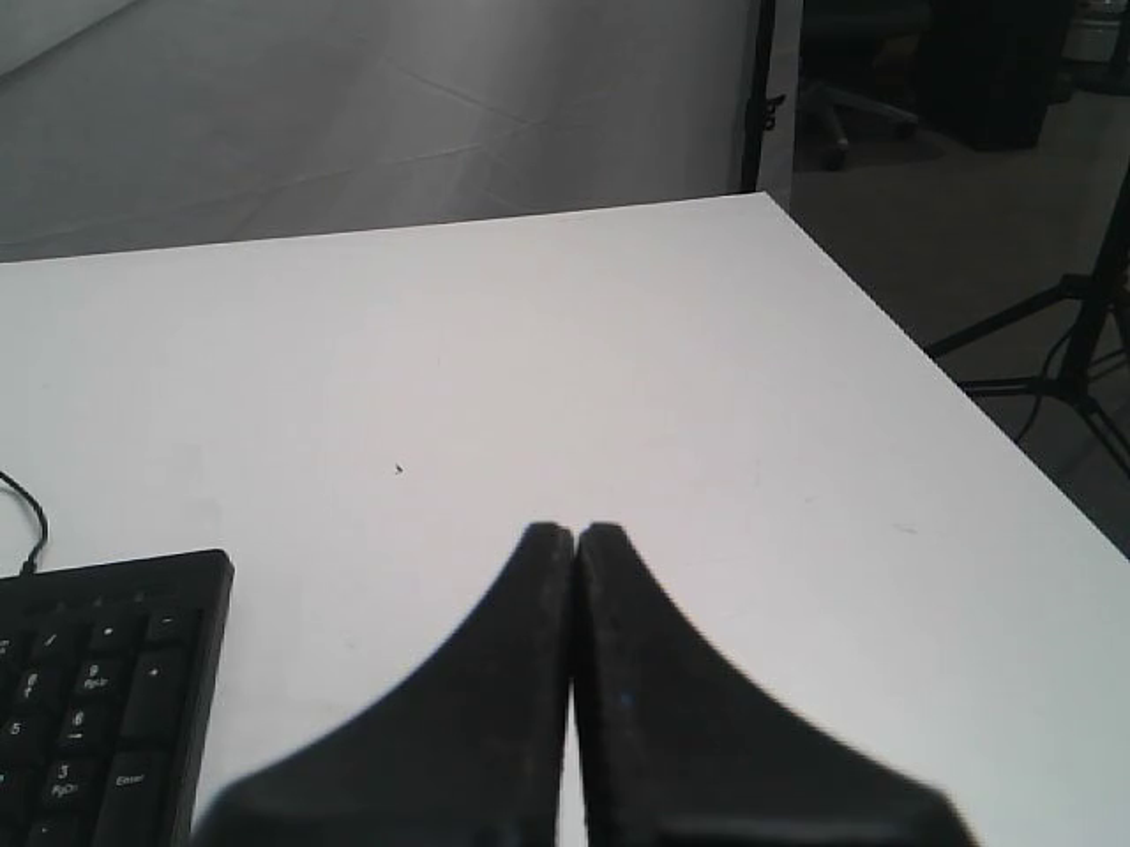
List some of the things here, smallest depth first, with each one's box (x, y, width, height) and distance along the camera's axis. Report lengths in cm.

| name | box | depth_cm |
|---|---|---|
| black keyboard | [0, 551, 233, 296] | 28.5 |
| black tripod | [925, 168, 205, 308] | 139.0 |

